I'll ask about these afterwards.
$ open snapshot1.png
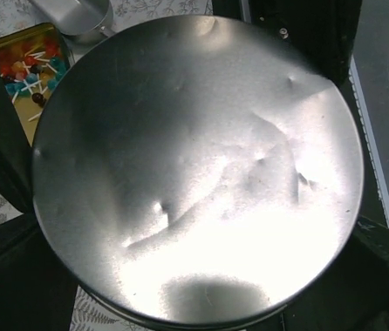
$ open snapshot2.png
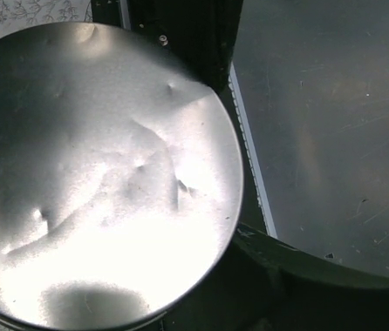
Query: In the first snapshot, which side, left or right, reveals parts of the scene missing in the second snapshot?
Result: left
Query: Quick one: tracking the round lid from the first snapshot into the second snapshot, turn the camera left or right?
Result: left
